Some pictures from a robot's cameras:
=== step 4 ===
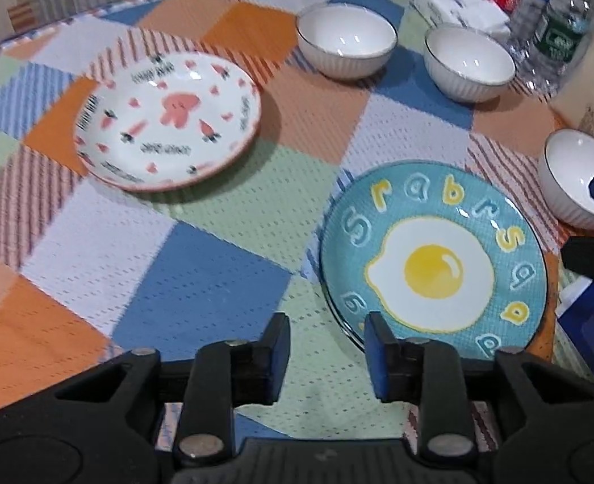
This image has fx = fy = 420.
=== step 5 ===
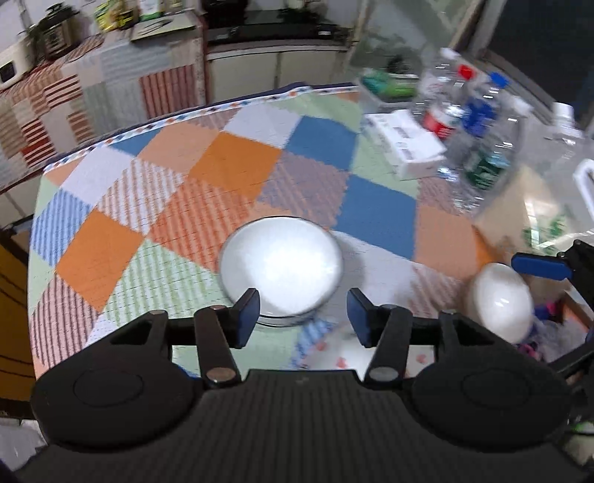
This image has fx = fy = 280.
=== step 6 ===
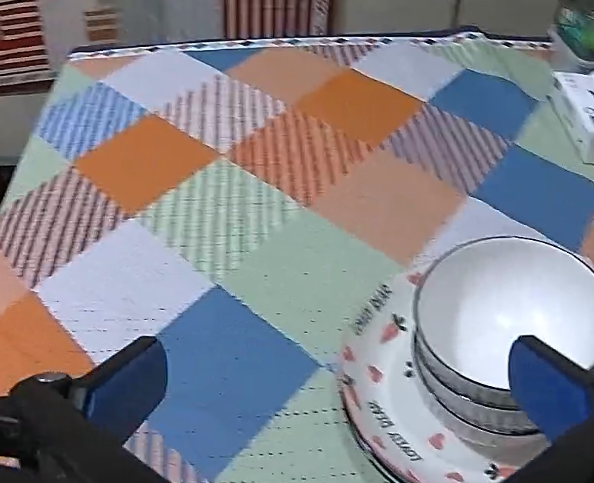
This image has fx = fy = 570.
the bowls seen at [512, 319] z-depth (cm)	33
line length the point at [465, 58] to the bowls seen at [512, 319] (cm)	55
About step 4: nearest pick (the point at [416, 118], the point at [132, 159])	point at [132, 159]
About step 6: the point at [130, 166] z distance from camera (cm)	58
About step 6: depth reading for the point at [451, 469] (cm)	35
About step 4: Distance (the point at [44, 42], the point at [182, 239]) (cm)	43
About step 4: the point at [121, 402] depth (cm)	8
